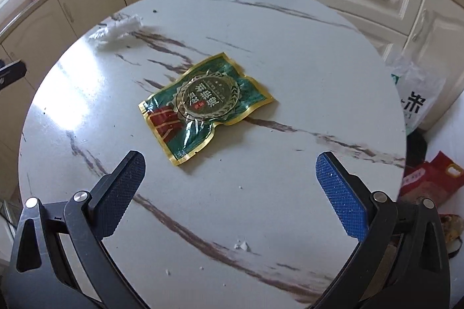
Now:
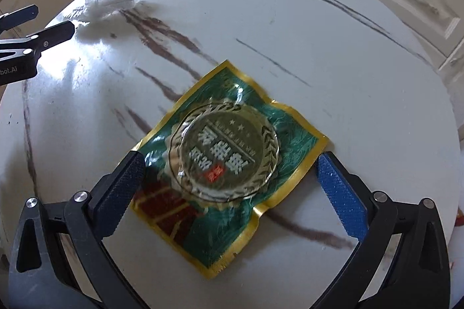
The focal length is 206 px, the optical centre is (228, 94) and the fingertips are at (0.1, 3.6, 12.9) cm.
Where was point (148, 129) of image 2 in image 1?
[161, 86]
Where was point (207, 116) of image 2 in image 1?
[203, 78]
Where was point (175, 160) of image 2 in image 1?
[179, 98]
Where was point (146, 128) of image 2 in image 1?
[160, 86]
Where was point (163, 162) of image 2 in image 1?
[172, 98]
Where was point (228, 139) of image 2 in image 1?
[211, 89]
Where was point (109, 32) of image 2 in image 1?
[125, 45]
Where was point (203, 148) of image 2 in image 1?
[197, 93]
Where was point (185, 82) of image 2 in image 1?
[179, 61]
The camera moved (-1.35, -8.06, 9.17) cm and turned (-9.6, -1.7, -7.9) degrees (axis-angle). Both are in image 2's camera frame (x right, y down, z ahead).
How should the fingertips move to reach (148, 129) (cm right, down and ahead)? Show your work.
Same point in image 1: (161, 86)
Lens distortion: small
With the camera's turn undone = (161, 86) rotated by (9.6, 1.7, 7.9) degrees = (170, 42)
Parallax in y = 42 − 129 = -87 px
Pixels from centre = 42 − 94 = -52 px
Depth = (focal length × move down − pixels from centre × move ahead) ÷ parallax = (206 × (-8.06) − (-52) × 9.17) ÷ (-87) = (-1660.36 − (-476.84)) ÷ (-87) = -1183.52 ÷ (-87) = 13.6 cm
Right of the camera ≈ -5.7 cm
Down from the camera ≈ 2.5 cm
Offset = (right, down, depth) − fingertips = (-5.7, 2.5, 13.6) − (0.1, 3.6, 12.9) = (-5.8, -1.1, 0.7) cm
Between the fingers? no
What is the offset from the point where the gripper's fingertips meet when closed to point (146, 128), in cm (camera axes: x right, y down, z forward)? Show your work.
Same point in image 1: (160, 86)
Lens distortion: small
With the camera's turn undone = (160, 86) rotated by (9.6, 1.7, 7.9) degrees = (169, 42)
Parallax in y = 42 − 128 = -86 px
Pixels from centre = 42 − 94 = -52 px
Depth = (focal length × move down − pixels from centre × move ahead) ÷ parallax = (206 × (-8.06) − (-52) × 9.17) ÷ (-86) = (-1660.36 − (-476.84)) ÷ (-86) = -1183.52 ÷ (-86) = 13.8 cm
Right of the camera ≈ -5.8 cm
Down from the camera ≈ 2.5 cm
Offset = (right, down, depth) − fingertips = (-5.8, 2.5, 13.8) − (0.1, 3.6, 12.9) = (-5.9, -1.1, 0.9) cm
Between the fingers? no
